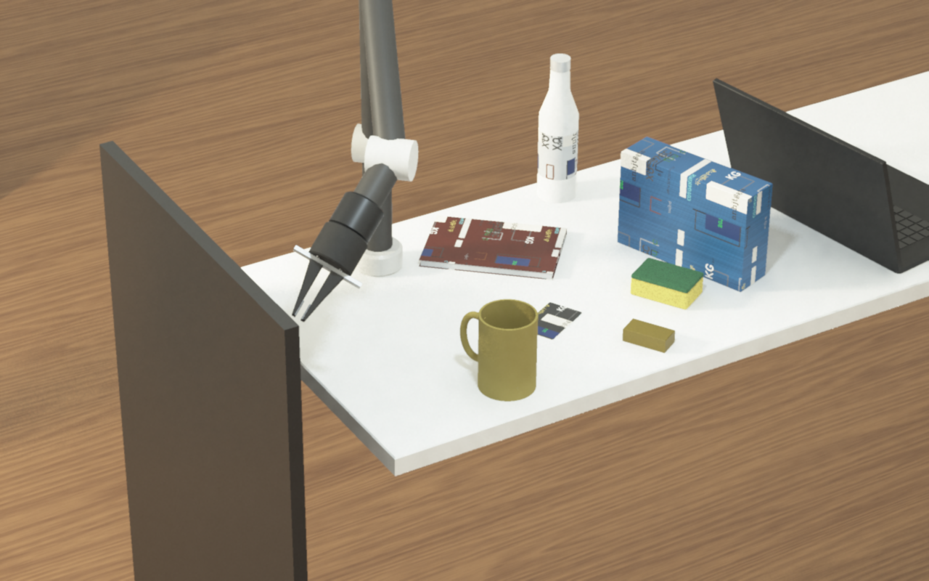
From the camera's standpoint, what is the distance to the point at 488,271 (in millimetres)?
3536

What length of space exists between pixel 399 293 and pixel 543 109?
38.7 centimetres

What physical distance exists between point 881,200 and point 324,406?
51.13 inches

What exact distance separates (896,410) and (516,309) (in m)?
1.34

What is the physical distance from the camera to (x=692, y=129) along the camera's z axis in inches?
209.38

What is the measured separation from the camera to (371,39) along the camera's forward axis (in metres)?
3.25

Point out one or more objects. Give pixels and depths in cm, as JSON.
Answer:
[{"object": "book", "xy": [493, 247], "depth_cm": 357.9}, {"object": "sponge", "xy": [666, 283], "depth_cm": 345.0}]

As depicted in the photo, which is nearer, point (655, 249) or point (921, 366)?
point (655, 249)

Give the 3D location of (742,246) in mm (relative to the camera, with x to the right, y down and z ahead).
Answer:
(395, -62, 3458)

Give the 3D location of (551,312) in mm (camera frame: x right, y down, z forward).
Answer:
(123, 31, 3444)

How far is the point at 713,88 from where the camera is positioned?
5492 mm

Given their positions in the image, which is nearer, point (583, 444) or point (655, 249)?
point (655, 249)

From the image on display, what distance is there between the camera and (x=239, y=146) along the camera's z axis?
17.185ft

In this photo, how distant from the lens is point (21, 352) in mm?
4530

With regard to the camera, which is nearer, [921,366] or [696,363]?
[696,363]

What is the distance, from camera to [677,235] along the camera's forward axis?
3.53m

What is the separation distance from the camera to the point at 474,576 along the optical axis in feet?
13.00

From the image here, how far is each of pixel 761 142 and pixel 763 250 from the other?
0.649ft
